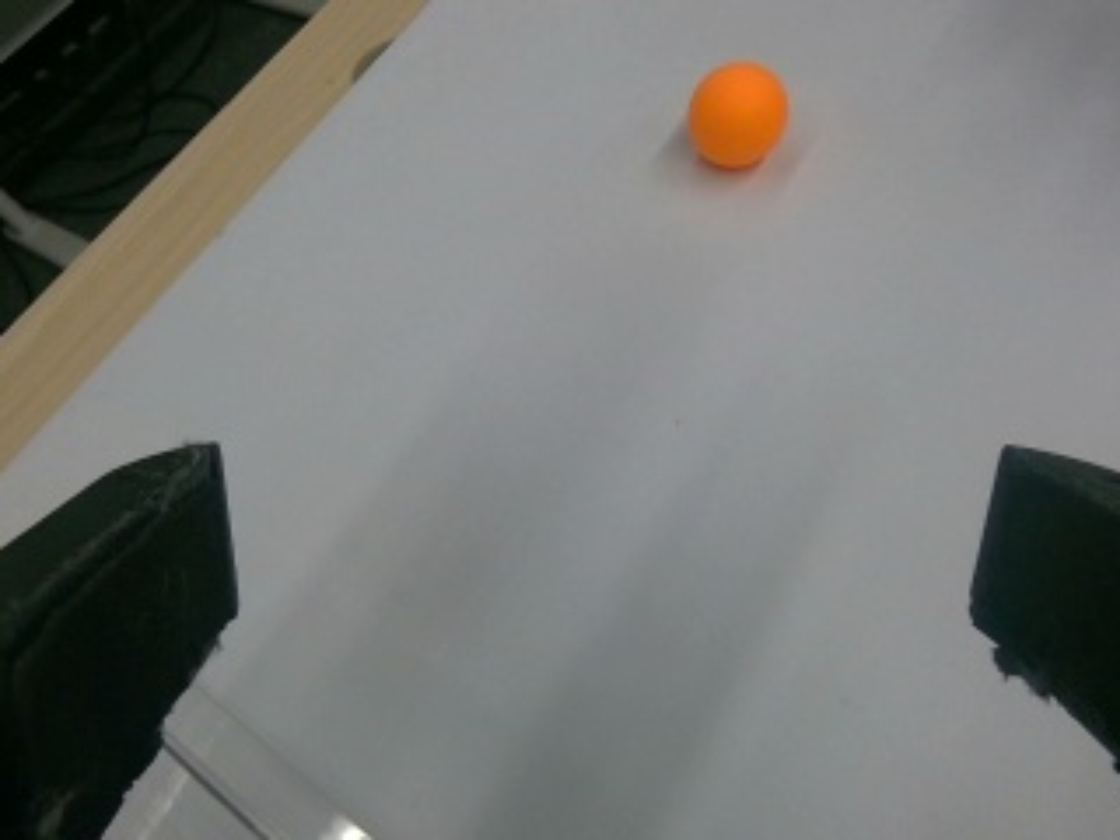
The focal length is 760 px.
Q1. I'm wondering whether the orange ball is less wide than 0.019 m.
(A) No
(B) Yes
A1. A

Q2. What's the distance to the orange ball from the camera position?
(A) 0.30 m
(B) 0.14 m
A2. A

